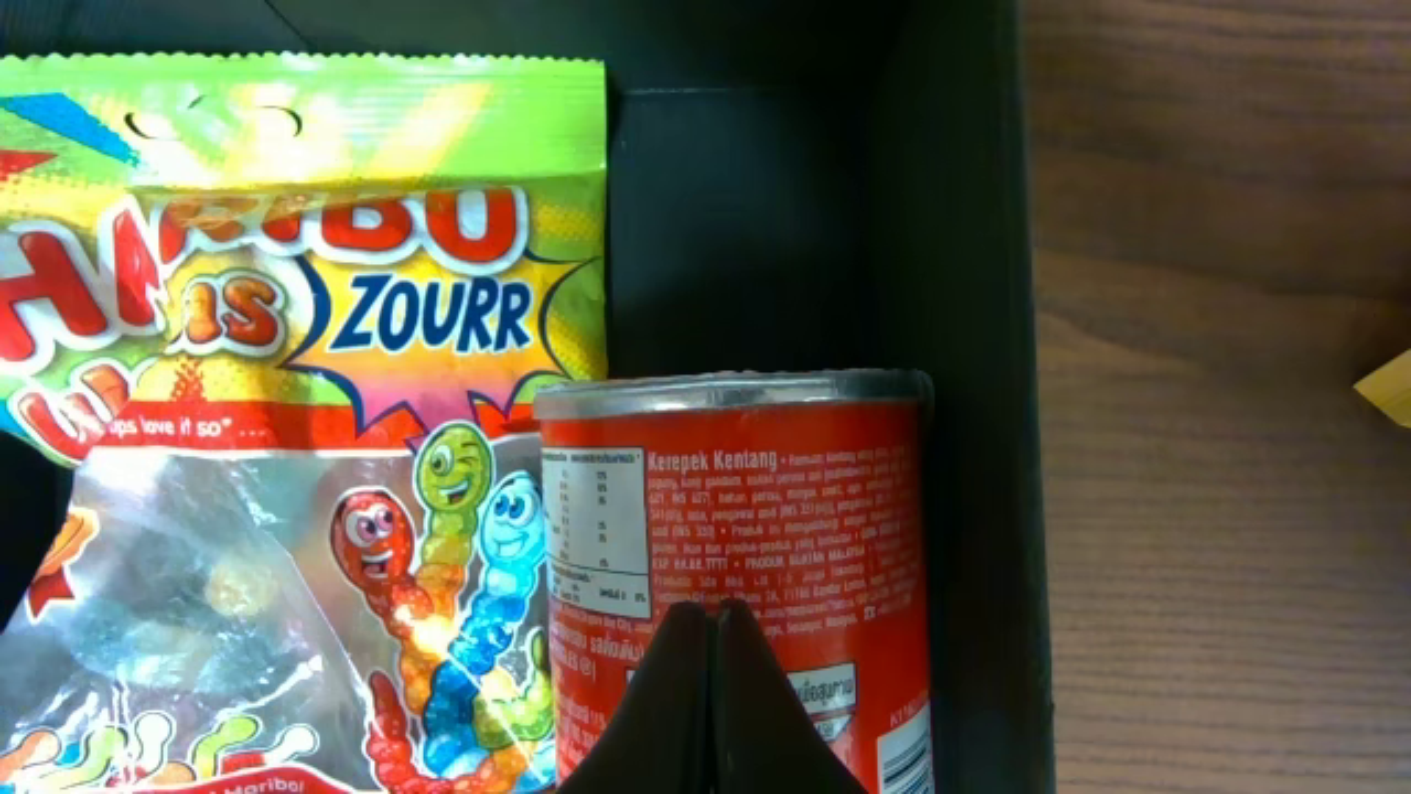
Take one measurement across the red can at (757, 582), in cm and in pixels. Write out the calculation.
True size ≈ 5.8 cm
Edge pixels: (551, 584), (923, 581)
Apparent size = √((923 - 551)² + (584 - 581)²) = 372 px
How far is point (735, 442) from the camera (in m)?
0.098
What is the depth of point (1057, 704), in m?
0.168
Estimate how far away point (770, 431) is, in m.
0.098
